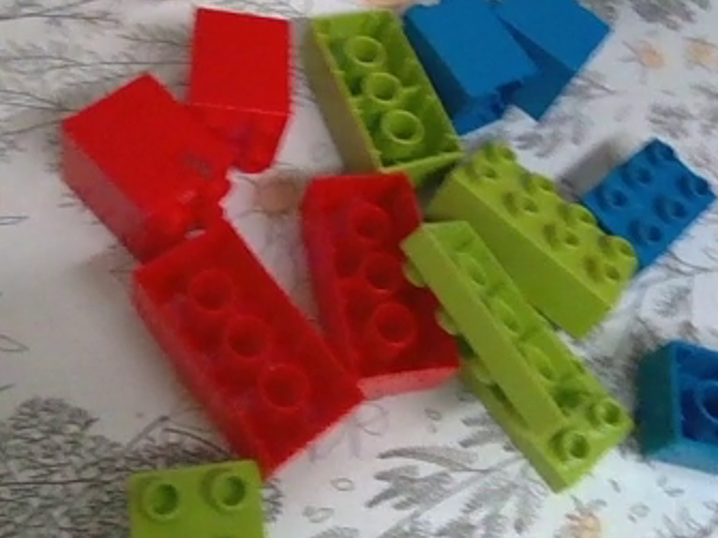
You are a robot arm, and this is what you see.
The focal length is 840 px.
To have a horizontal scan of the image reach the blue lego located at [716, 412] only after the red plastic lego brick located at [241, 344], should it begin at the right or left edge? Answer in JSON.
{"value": "left"}

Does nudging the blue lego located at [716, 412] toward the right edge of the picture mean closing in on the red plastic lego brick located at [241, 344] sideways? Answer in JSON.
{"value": "no"}

